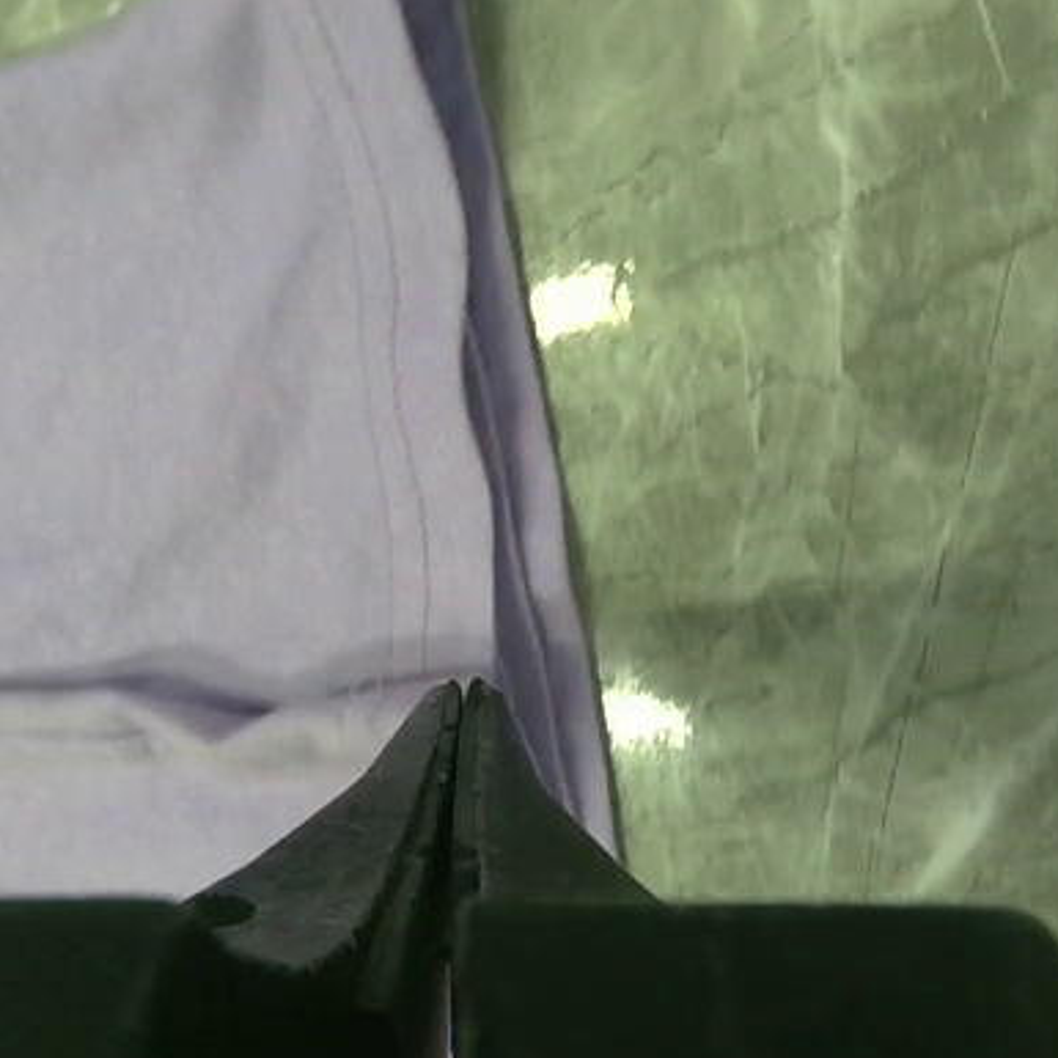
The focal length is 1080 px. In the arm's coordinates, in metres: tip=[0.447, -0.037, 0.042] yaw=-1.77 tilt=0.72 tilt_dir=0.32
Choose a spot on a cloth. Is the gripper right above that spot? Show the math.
Cloth: pixel (81, 449)
Spot straight below the gripper: (532, 659)
Gap right in the image ≈ -0.091 m
Gap up in the image ≈ 0.028 m
Image right, in the arm's axes = (cos(yaw), sin(yaw)) = (cos(-1.77), sin(-1.77)) = (-0.198, -0.980)
Image up, in the arm's axes = (-sin(yaw), cos(yaw)) = (0.980, -0.198)
Move = gap right × image right + gap up × image up = -0.091 × (-0.198, -0.980) + 0.028 × (0.980, -0.198) = (0.045, 0.084) m
Target = tip + move = (0.447, -0.037) + (0.045, 0.084) = (0.492, 0.047) m
Length of the move = √(0.045² + 0.084²) = 0.095 m
Lined up (within 0.02 m)? 0.095 ≥ 0.02, so no
